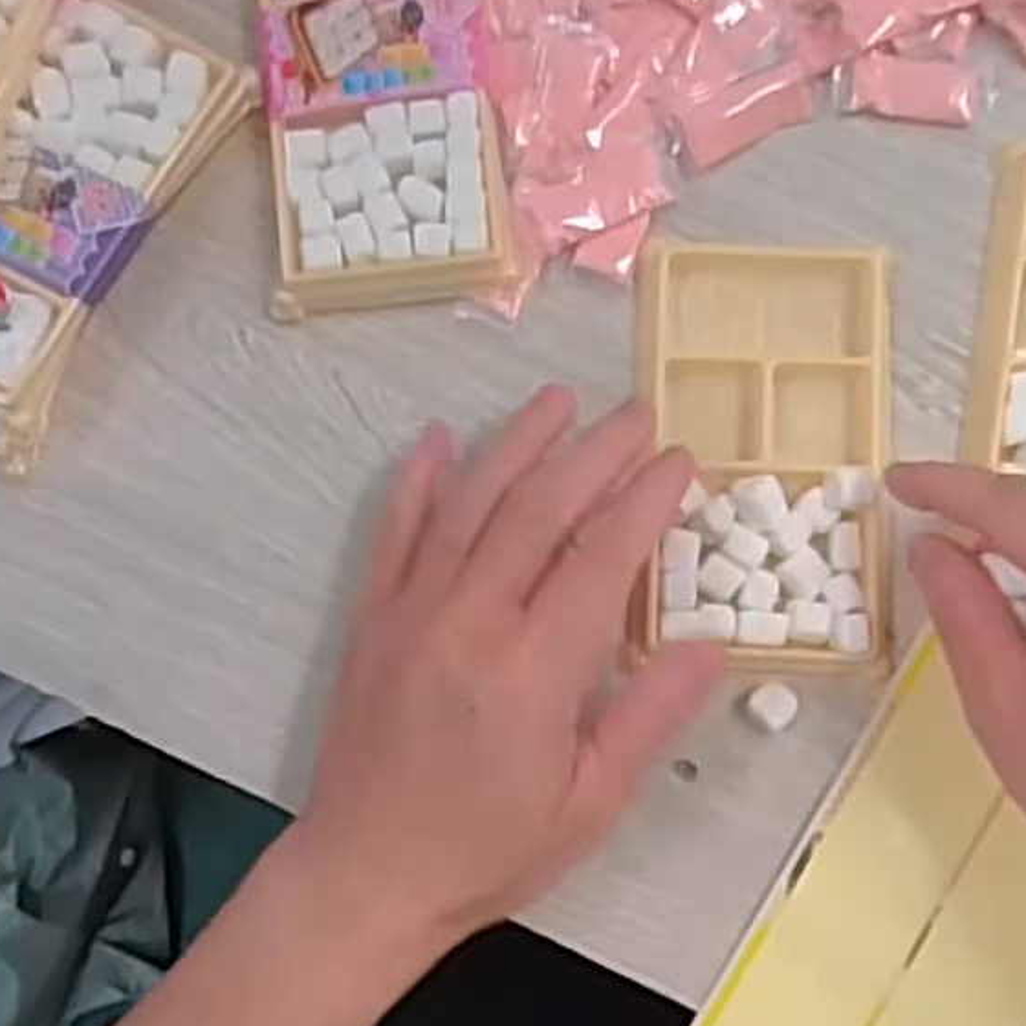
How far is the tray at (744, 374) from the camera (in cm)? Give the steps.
Endpoints: (635, 358), (889, 358)
Physical size ≈ 7.8 cm
Apparent size = 889 - 635 = 254 px
Focal length ≈ 1250 px
Distance from the camera = focal length * physical size / apparent size = 1250 * 7.8 / 254 = 38.4 cm
